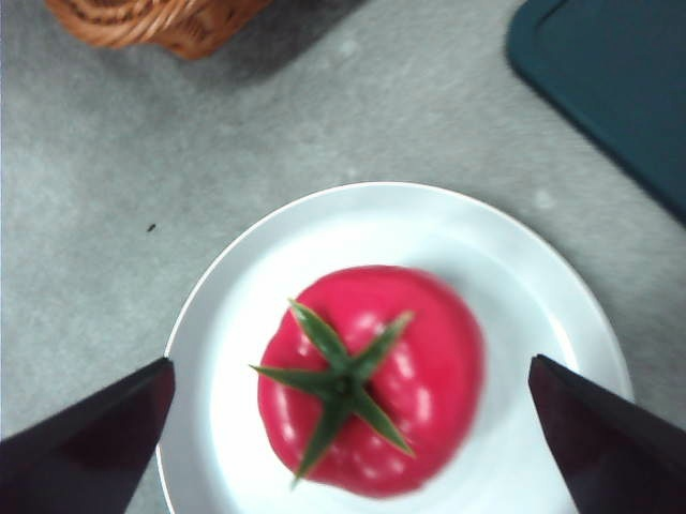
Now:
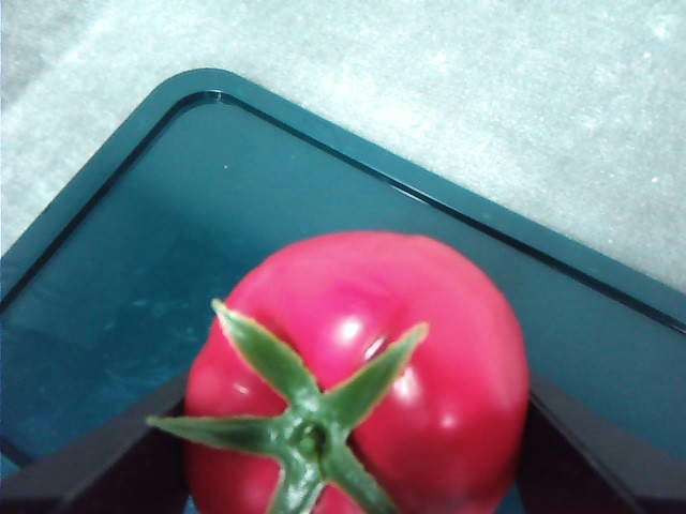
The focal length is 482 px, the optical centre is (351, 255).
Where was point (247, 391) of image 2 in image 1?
moved
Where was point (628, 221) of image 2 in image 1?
out of view
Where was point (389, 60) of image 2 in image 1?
out of view
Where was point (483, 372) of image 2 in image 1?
moved
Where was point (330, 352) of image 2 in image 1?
moved
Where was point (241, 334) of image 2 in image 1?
moved
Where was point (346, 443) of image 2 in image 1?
moved
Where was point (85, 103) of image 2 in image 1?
out of view
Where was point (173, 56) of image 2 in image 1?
out of view
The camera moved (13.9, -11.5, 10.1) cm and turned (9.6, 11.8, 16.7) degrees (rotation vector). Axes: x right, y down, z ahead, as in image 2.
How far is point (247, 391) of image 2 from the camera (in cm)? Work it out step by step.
Match in image 1: it moved, so can't triangulate
Depth by eye ≈ 9.4 cm
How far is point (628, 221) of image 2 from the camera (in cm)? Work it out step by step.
Match in image 1: out of view, so can't triangulate
Depth by eye ≈ 17.3 cm
